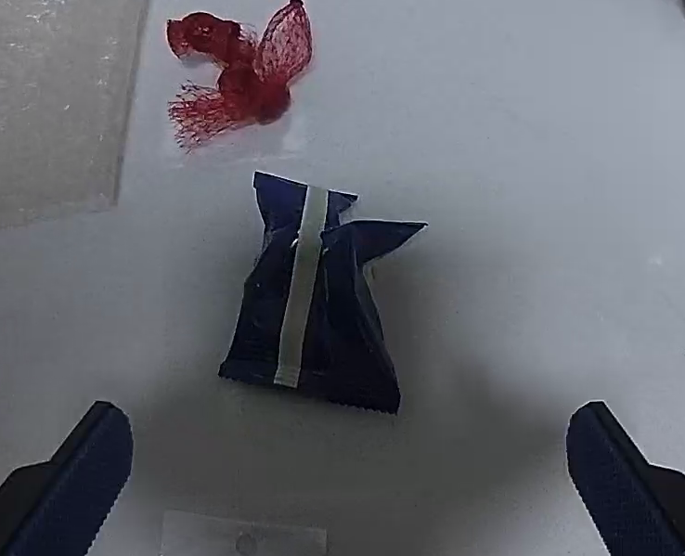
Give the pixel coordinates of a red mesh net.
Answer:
(244, 74)

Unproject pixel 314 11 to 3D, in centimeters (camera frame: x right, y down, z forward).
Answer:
(-1.7, -15.7, 31.2)

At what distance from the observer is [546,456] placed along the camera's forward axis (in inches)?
8.13

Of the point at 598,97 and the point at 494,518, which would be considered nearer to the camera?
the point at 494,518

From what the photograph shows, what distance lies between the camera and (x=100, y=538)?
0.610ft

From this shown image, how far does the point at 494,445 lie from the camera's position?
0.208 metres

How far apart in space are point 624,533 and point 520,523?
0.397ft

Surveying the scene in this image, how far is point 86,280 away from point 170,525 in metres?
0.110

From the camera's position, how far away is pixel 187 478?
0.199 metres

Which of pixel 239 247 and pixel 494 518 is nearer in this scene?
pixel 494 518

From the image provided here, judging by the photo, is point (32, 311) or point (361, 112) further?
point (361, 112)

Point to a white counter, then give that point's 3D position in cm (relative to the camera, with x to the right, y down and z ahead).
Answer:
(527, 227), at (8.4, -2.3, 25.1)

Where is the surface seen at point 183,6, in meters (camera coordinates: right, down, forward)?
(-0.098, -0.165, 0.312)

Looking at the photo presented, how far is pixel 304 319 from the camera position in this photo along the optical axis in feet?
0.687

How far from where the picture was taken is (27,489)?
0.258 feet

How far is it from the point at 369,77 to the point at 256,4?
0.092m

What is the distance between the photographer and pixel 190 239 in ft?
0.796

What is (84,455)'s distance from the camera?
0.300ft

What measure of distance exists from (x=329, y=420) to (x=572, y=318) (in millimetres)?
111

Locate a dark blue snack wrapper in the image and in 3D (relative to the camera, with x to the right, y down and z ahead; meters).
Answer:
(314, 302), at (-0.010, 0.009, 0.209)
